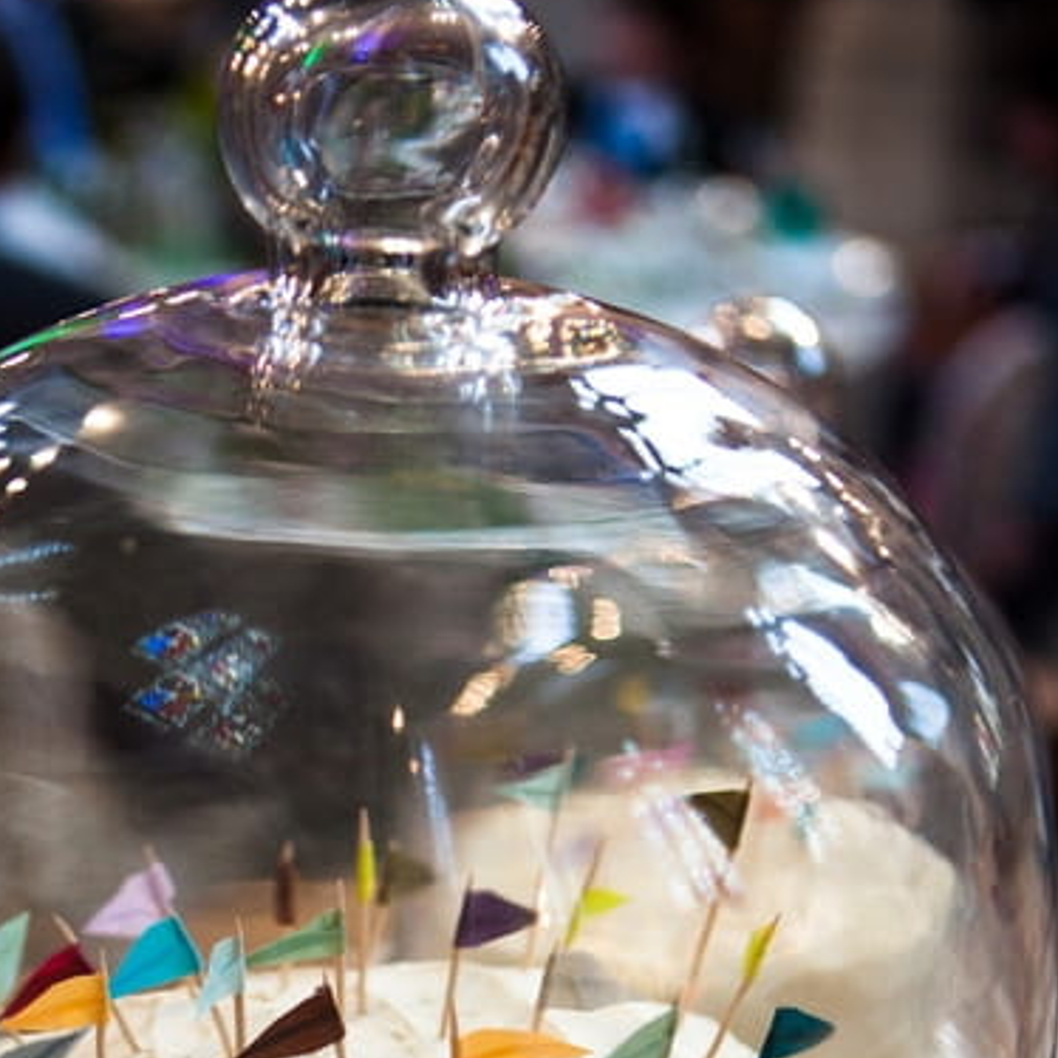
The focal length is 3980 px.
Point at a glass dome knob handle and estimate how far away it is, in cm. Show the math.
Location: (391, 114)
Endpoints: (222, 125), (561, 103)
Span in pixels = √((561 − 222)² + (125 − 103)²) = 340 px
Actual span ≈ 6.8 cm
Distance = focal length × actual span / span in pixels = 3980 × 6.8 / 340 = 79.6 cm
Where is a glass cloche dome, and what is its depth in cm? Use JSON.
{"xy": [352, 1050], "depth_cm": 85.1}
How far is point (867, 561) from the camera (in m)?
0.845
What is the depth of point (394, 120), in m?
0.790
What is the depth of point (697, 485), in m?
0.818
